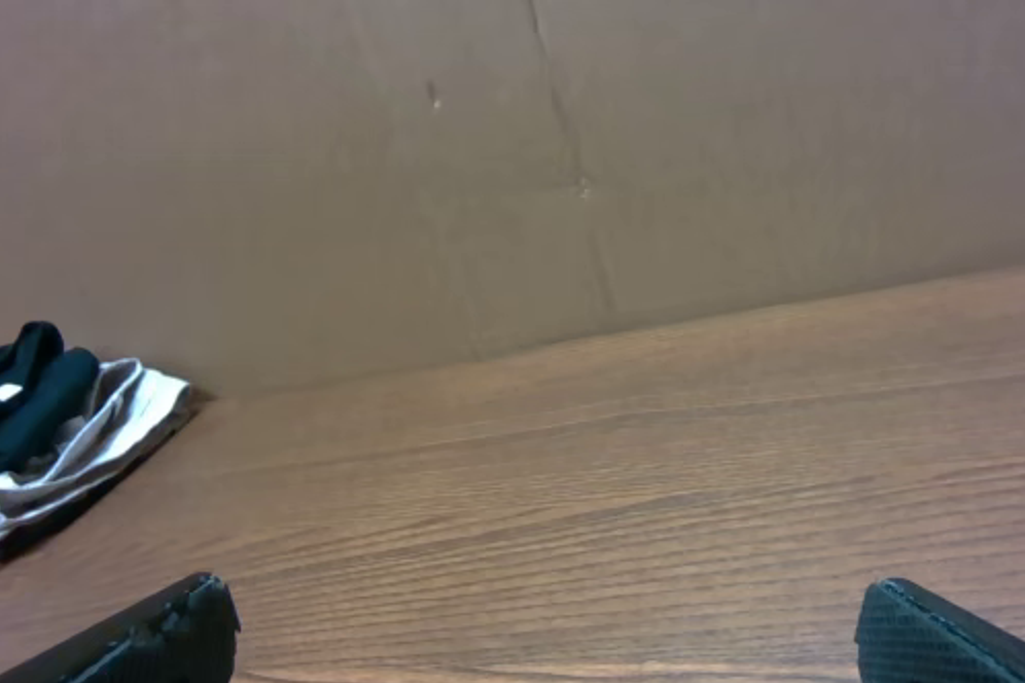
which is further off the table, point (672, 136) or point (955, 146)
Point (672, 136).
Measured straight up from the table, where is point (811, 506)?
About 0.0 cm.
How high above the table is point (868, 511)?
About 0.0 cm.
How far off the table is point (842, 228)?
About 5.9 cm.
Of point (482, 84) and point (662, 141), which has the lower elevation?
Point (662, 141).
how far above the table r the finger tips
About 18.6 cm.
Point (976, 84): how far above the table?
About 15.1 cm.
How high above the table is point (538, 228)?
About 11.6 cm.
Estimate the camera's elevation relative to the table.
About 25.5 cm.
